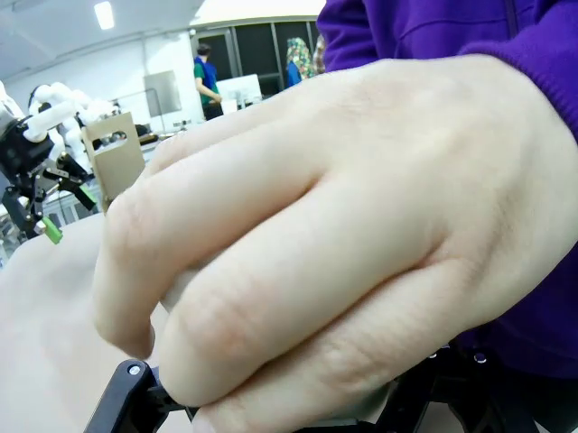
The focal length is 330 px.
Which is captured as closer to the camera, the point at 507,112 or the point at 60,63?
the point at 507,112

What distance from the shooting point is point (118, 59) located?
4999mm

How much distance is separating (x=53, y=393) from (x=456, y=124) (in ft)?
1.24

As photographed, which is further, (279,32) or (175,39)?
(279,32)

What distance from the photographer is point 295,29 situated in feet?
20.44

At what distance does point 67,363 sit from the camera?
28.0 centimetres

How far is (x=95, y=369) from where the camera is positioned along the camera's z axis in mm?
271

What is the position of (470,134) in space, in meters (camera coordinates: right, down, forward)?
(0.041, -0.020, 0.064)

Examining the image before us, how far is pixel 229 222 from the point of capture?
2.55 inches

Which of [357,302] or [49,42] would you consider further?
[49,42]

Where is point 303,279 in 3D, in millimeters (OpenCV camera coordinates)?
(3, 9, 56)

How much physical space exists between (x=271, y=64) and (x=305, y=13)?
1.35 metres

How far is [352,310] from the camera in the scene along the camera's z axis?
62 millimetres

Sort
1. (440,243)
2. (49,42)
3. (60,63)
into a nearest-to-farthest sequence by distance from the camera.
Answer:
(440,243) < (49,42) < (60,63)

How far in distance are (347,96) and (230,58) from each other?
677.9 cm

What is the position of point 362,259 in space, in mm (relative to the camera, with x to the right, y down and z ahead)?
(13, 6, 57)

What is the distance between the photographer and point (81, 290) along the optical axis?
0.42 meters

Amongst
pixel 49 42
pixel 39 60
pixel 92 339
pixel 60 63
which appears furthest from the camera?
pixel 60 63

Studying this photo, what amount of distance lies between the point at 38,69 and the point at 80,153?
4086 millimetres

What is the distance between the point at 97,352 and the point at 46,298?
211mm

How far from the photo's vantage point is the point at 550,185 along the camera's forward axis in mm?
61

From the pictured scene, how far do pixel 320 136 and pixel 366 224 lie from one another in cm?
2.2

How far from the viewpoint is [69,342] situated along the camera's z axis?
0.31 meters
